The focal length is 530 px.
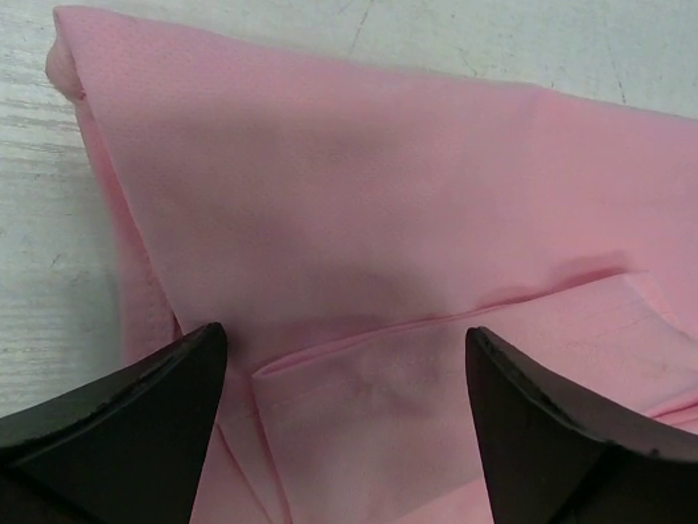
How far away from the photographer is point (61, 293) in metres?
0.14

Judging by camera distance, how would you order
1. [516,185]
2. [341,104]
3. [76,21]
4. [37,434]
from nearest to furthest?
[37,434], [76,21], [341,104], [516,185]

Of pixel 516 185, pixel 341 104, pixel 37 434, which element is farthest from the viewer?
pixel 516 185

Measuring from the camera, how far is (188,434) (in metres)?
0.12

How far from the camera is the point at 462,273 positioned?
175 mm

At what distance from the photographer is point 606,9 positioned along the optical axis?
0.18m

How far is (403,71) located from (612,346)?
12.5 centimetres

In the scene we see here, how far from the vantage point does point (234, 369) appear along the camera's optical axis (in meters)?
0.16

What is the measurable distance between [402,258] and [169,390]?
0.09 meters

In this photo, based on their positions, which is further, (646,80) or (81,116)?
(646,80)

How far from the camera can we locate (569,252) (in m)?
0.19

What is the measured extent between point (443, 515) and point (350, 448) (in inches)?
2.02

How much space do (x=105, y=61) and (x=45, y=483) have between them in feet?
0.34

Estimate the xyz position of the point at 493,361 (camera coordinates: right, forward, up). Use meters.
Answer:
(0.033, 0.116, -0.022)

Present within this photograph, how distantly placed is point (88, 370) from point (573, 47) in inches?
7.34

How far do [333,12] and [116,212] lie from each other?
3.23 inches

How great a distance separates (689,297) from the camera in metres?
0.22

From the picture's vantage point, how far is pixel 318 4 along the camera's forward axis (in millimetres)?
149

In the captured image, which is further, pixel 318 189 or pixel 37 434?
pixel 318 189

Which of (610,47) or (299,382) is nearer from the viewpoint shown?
(299,382)

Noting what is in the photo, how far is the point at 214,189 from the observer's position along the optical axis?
5.66 inches

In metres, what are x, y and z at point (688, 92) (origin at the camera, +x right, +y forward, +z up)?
(0.134, 0.202, 0.067)

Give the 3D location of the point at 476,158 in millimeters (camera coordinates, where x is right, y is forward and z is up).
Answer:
(42, 172, 34)
